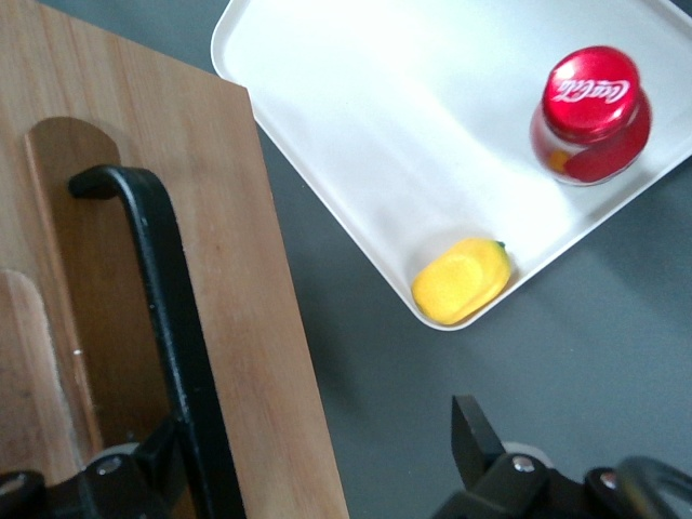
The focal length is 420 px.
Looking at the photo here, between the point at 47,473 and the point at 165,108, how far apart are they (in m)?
0.140

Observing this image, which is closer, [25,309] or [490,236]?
[25,309]

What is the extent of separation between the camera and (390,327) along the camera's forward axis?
15.22 inches

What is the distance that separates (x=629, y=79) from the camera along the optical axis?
0.456 feet

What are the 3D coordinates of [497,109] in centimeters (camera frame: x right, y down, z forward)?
(11.4, -11.6, 32.0)

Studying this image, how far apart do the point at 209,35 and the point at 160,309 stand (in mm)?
422

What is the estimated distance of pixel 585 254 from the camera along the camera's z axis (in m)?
0.306

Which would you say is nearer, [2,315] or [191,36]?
[2,315]

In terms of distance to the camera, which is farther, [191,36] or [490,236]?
[191,36]

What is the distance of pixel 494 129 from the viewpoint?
1.059 ft

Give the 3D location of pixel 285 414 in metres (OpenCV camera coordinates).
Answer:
(-0.029, 0.070, 0.188)

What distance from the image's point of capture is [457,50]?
32.7 centimetres

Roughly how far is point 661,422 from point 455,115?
0.274m

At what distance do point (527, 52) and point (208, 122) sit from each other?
243 millimetres

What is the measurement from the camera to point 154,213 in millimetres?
119

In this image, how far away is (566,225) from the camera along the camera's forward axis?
30.9 cm

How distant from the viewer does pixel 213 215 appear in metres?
0.185

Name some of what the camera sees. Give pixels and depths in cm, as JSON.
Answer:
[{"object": "handle", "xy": [174, 325], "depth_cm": 11.6}]
